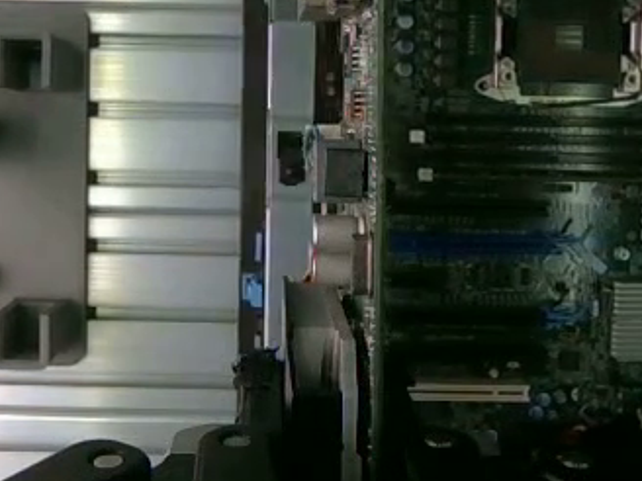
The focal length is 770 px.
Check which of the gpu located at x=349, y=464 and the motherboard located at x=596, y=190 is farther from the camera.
motherboard
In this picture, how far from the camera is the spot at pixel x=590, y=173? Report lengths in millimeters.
438
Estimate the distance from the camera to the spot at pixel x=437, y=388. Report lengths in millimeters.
442
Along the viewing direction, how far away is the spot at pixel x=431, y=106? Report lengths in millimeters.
428
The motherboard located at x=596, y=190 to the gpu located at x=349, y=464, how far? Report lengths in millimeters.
354
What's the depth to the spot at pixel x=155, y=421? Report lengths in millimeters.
464
